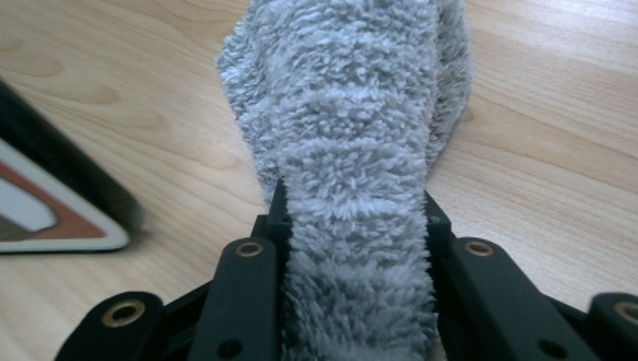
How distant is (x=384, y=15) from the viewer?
2.57 inches

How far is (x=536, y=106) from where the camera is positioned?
12.8 centimetres

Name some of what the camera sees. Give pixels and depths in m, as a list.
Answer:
- cloth [354,164]: 0.068 m

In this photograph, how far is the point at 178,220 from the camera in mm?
142

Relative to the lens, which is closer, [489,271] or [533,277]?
[489,271]

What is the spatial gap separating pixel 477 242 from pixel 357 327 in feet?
0.108

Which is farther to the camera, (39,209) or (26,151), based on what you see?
(39,209)

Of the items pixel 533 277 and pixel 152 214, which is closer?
pixel 533 277

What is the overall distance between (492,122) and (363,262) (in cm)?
9.4

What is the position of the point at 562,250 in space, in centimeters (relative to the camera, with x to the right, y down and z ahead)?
(8.3, 2.4, 11.0)

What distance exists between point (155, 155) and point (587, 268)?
0.178 metres

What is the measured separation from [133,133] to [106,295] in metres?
0.077

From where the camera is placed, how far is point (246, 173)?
0.469 feet

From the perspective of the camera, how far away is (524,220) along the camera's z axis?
4.54 inches

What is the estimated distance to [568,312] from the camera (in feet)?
0.203

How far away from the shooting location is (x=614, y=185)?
113 mm

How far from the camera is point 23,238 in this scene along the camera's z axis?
128 mm

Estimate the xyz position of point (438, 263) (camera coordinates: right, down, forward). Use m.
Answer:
(0.028, 0.019, 0.076)
